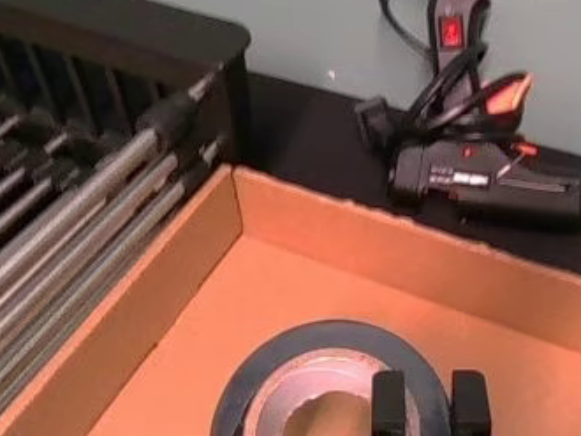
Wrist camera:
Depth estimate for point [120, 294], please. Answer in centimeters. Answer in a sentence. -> I'd estimate 25.6 cm.
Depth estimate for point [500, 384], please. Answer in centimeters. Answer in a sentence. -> I'd estimate 26.2 cm.
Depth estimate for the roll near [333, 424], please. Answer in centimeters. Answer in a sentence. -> I'd estimate 25.8 cm.
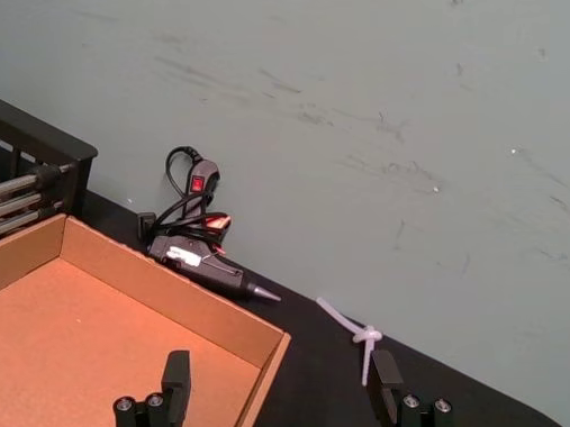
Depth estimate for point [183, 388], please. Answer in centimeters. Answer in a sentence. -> I'd estimate 15.9 cm.
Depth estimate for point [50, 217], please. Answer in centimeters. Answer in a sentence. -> I'd estimate 33.3 cm.
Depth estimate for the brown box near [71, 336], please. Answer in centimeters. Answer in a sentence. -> I'd estimate 29.0 cm.
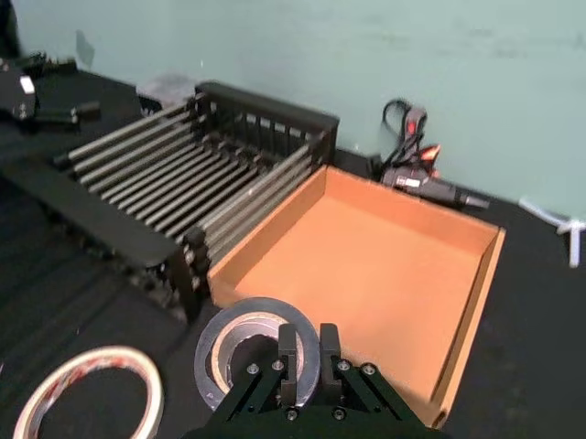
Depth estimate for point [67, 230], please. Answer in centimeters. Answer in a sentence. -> I'd estimate 38.5 cm.
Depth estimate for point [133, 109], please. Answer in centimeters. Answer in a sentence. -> I'd estimate 64.3 cm.
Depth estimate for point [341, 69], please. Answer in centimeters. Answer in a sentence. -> I'd estimate 47.0 cm.
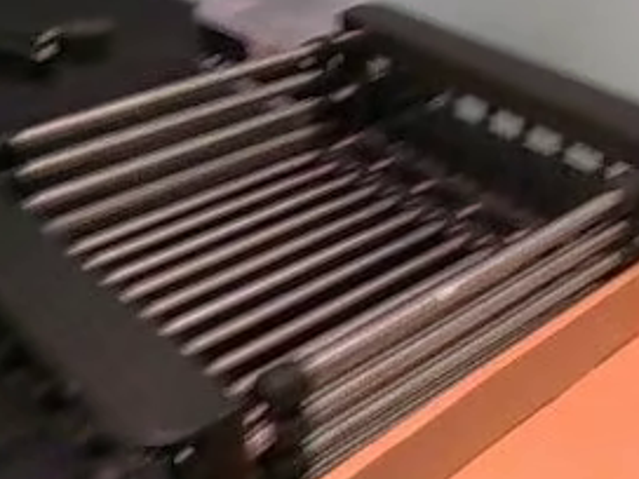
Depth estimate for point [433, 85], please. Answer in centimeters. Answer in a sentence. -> I'd estimate 47.8 cm.
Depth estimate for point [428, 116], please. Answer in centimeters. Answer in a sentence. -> I'd estimate 49.4 cm.
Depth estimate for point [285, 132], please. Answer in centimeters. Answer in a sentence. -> I'd estimate 50.7 cm.
